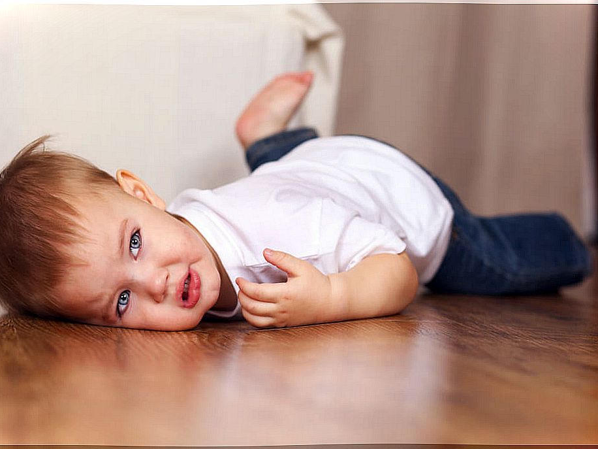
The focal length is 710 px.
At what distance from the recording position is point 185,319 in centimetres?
74

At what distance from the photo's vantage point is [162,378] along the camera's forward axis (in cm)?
51

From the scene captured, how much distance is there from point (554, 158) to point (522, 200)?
7.8 inches

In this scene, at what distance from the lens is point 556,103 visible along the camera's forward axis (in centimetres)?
252

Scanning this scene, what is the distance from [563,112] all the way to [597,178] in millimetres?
429

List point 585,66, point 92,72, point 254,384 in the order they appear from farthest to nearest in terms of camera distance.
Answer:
point 585,66 → point 92,72 → point 254,384

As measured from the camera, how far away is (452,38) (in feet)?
7.48

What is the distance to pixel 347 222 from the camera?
0.85m

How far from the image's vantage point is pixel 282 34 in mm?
1430

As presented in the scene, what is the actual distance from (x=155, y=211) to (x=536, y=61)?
6.64 feet

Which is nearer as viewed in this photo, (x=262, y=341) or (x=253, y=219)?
(x=262, y=341)

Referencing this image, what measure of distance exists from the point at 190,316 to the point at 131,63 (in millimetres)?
727

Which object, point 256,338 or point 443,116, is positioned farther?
point 443,116

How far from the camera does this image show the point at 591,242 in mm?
2651

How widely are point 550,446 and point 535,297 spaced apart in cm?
85

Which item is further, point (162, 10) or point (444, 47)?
point (444, 47)

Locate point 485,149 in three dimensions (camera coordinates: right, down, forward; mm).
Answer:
(633, -255, 2432)

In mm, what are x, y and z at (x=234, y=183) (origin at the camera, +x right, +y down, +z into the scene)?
(-86, -55, 958)

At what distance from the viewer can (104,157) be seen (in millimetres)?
1260

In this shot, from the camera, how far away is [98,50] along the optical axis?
1.30 m

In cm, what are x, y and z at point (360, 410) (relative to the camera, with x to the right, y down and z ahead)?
(4, 11, 44)

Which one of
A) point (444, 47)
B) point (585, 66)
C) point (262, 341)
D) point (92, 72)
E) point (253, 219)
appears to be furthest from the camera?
point (585, 66)

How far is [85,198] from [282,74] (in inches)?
27.8
